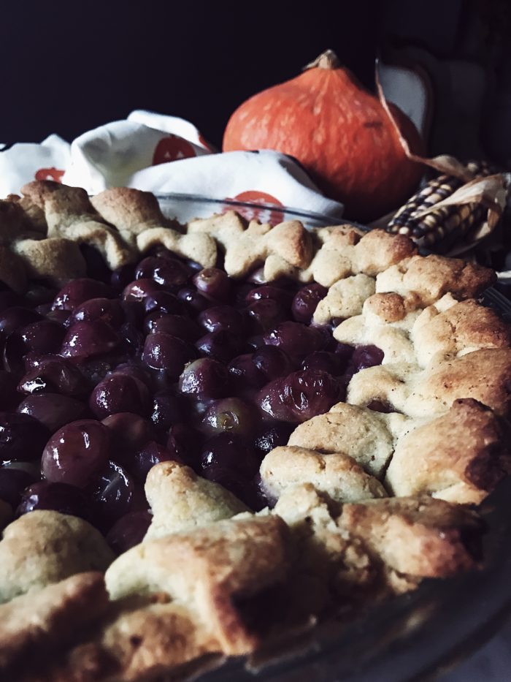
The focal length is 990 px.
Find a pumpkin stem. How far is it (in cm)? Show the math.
Position in the image: (325, 61)
Edges: (304, 66), (338, 58)
Span in the image = √((338 − 304)² + (66 − 58)²) = 35 px
Actual span ≈ 2.8 cm
Depth = focal length × actual span ÷ span in the image = 990 × 2.8 ÷ 35 = 79.2 cm
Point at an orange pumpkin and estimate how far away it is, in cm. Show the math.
Position in the image: (333, 137)
Edges: (254, 95), (417, 183)
Span in the image = √((417 − 254)² + (183 − 95)²) = 185 px
Actual span ≈ 14.2 cm
Depth = focal length × actual span ÷ span in the image = 990 × 14.2 ÷ 185 = 76.0 cm
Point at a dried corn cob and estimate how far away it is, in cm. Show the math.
Position in the image: (442, 217)
Edges: (400, 234), (493, 171)
Span in the image = √((493 − 400)² + (234 − 171)²) = 112 px
Actual span ≈ 7.4 cm
Depth = focal length × actual span ÷ span in the image = 990 × 7.4 ÷ 112 = 65.4 cm
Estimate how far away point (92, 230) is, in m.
0.588
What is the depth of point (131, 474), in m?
0.447
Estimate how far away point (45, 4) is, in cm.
93.0
